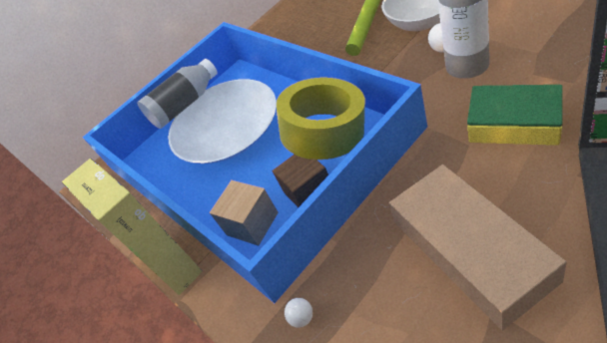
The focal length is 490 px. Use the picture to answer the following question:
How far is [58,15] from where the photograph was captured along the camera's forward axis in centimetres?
96.9

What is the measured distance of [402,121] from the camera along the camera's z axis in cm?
58.9

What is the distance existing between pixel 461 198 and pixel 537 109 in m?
0.153

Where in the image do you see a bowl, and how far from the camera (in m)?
(413, 5), 0.807 m

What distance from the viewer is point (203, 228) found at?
54.3 cm

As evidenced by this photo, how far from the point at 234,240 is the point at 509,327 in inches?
12.79

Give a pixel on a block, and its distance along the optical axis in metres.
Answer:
(245, 212), 0.568 metres

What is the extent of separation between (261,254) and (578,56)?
493 mm

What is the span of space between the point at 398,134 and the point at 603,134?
21.7 centimetres

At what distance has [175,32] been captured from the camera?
46.06 inches

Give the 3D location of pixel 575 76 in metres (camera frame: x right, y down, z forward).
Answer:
(0.349, -0.122, 0.620)

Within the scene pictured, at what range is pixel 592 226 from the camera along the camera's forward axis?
1.575 feet

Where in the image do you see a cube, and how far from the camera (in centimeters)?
(300, 177), 57.9 centimeters

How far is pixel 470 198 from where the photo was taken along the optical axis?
50.5cm

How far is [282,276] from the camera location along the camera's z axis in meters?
0.533

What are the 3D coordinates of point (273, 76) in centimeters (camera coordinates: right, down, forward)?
(-5.1, -16.0, 80.9)

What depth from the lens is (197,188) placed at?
69.2 centimetres
